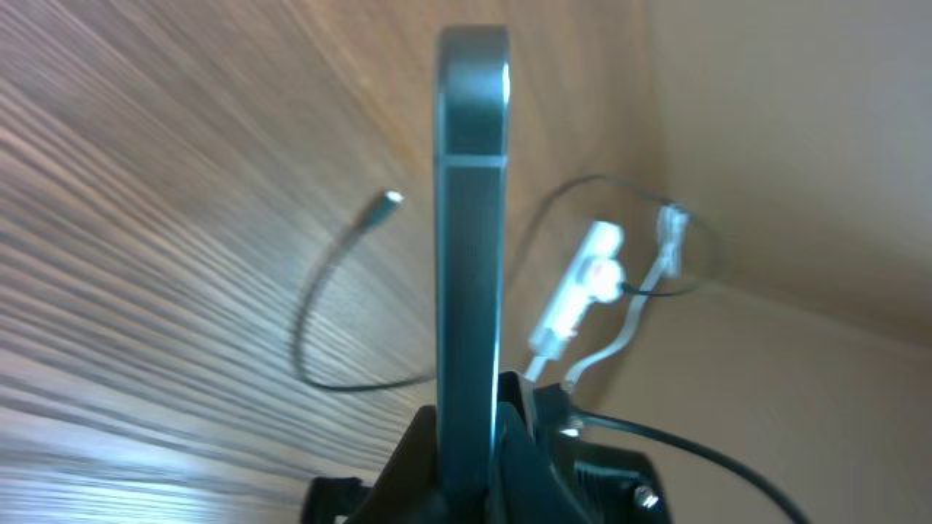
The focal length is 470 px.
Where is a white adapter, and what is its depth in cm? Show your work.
Pixel: (593, 277)
Edge pixels: (551, 358), (622, 231)
Span in the image = √((622 − 551)² + (358 − 231)²) = 145 px
Physical span ≈ 20.6 cm
Distance = focal length × physical span ÷ span in the image = 470 × 20.6 ÷ 145 = 66.8 cm
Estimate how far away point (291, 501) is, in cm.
37.8
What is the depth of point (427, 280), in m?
0.42
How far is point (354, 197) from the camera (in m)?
0.33
